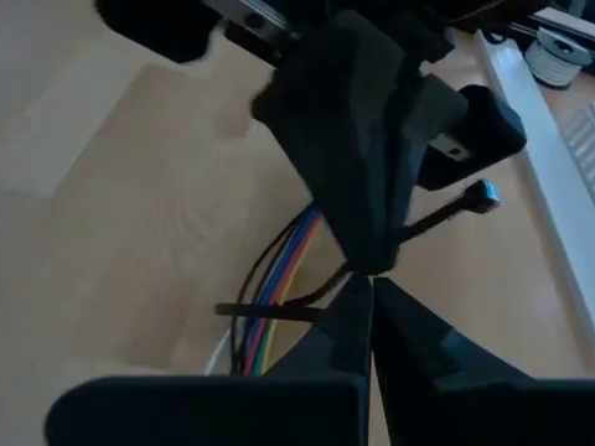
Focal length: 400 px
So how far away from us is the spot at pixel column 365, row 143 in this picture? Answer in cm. ~13.7 cm
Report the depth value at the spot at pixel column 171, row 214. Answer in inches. ~9.1 in
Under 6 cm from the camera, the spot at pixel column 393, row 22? No
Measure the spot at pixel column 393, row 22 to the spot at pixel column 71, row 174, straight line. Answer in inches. ~7.4 in
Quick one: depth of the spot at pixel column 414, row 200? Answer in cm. ~28.1 cm
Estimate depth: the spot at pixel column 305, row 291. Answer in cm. ~22.0 cm
